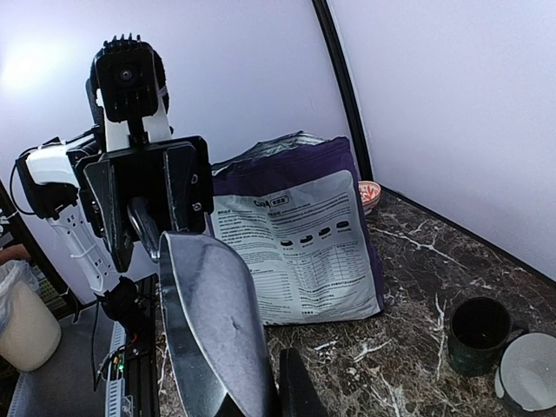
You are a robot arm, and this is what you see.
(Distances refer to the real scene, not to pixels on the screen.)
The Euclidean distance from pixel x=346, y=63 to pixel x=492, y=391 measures 0.828 m.
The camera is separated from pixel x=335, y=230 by 0.399 m.
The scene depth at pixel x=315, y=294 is 0.433 m.
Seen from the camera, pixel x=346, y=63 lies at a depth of 0.763 m.
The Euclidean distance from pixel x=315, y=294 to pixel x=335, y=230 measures 0.107 m.
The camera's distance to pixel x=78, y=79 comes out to 0.589 m.
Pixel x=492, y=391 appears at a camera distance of 0.275 m.
